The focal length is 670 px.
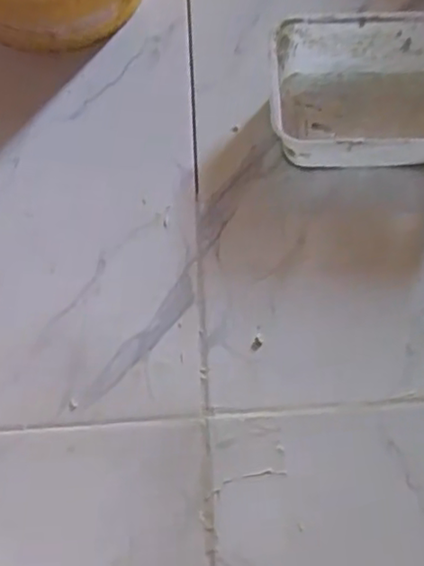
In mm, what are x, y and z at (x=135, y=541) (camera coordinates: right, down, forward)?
(-50, 169, 438)

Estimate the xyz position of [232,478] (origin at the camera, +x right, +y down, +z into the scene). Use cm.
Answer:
(1.4, 13.2, 45.1)

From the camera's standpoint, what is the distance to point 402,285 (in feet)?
1.629

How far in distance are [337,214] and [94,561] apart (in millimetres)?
302

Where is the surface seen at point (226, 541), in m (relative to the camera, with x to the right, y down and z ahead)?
(0.010, 0.169, 0.436)

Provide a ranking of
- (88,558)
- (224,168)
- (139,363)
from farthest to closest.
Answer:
1. (224,168)
2. (139,363)
3. (88,558)

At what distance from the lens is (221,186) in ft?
1.760

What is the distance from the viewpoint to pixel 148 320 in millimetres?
496

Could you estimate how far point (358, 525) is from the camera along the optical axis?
0.436 metres

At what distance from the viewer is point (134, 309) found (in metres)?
0.501

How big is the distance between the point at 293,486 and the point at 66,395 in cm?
17.1

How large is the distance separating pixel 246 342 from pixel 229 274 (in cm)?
5.4

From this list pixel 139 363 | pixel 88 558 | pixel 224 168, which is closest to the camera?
pixel 88 558

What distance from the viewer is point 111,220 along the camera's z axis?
0.522m

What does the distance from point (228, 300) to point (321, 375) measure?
3.45 inches

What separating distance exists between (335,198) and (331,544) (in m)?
0.255

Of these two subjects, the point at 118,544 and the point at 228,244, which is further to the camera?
the point at 228,244

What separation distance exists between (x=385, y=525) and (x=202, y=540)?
121 mm

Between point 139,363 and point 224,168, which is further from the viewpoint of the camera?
point 224,168

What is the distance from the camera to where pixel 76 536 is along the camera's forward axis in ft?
1.446

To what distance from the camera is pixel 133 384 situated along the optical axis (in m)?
0.479

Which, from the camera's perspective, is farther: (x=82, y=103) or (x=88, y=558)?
(x=82, y=103)

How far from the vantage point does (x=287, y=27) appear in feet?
1.728
